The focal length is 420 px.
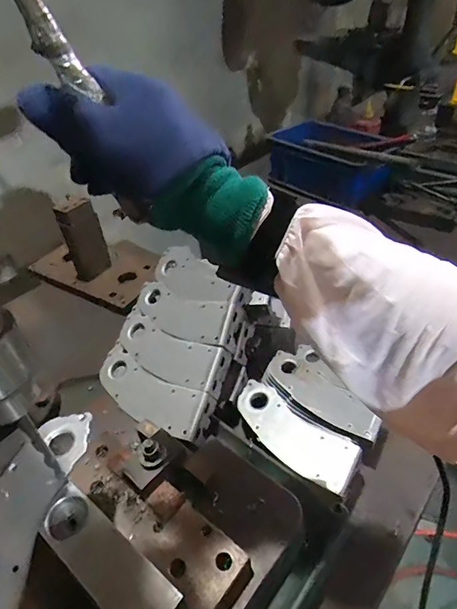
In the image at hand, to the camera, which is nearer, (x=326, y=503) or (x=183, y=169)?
(x=183, y=169)

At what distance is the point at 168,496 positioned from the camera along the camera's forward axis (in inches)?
16.58

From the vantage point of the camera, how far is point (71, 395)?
61.2 centimetres

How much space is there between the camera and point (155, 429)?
0.479 meters

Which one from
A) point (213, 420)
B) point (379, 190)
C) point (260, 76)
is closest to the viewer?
point (213, 420)

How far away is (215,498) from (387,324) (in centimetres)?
28.4

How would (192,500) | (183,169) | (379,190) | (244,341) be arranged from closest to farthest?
1. (183,169)
2. (192,500)
3. (244,341)
4. (379,190)

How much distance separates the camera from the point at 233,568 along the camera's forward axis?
37.2 centimetres

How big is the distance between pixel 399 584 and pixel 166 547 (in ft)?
3.057

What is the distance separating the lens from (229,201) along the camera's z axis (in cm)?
27.0

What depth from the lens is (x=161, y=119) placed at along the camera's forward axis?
25.8 cm

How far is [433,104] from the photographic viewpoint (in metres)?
1.055

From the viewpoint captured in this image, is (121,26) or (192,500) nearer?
(192,500)

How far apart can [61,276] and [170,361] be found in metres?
0.434

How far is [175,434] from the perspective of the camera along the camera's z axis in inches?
19.52

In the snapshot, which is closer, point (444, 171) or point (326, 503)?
point (326, 503)

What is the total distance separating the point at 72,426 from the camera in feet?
1.247

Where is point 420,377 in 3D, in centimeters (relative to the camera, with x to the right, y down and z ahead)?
(12.9, 4.9, 28.1)

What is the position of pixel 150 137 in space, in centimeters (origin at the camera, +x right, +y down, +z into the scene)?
(-4.8, -10.3, 25.6)

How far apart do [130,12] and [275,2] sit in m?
0.627

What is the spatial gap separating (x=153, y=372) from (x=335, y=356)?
0.316m

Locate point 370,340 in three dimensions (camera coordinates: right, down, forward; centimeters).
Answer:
(9.7, 2.5, 28.3)

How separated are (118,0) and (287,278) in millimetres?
1773
